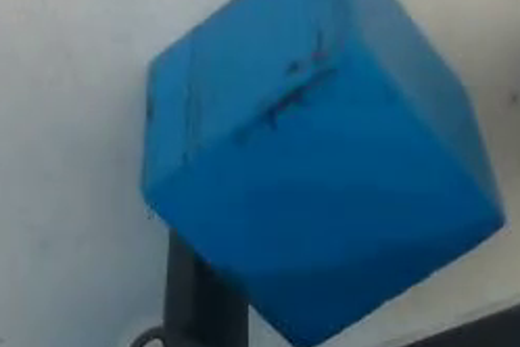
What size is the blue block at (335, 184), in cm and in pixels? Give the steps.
True size ≈ 6.7 cm
Edge pixels: (209, 19), (411, 282)
Size in pixels = sqrt((411 - 209)^2 + (282 - 19)^2) = 332 px
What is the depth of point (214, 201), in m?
0.227
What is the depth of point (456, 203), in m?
0.228
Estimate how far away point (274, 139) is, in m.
0.220
